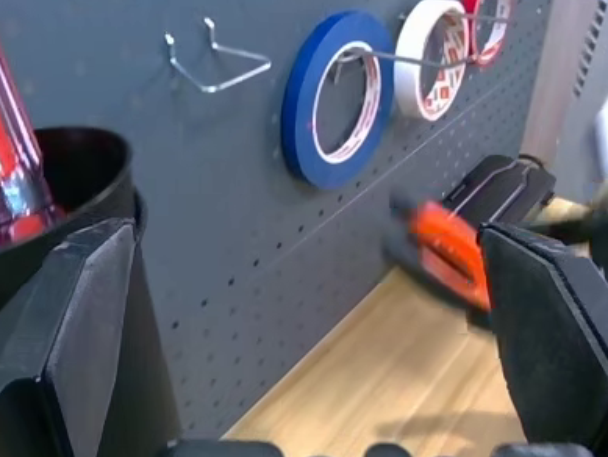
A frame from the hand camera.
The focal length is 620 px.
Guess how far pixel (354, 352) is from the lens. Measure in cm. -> Around 53.4 cm.
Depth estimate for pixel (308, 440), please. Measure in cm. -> Around 46.4 cm.
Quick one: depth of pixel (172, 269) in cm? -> Around 34.9 cm.
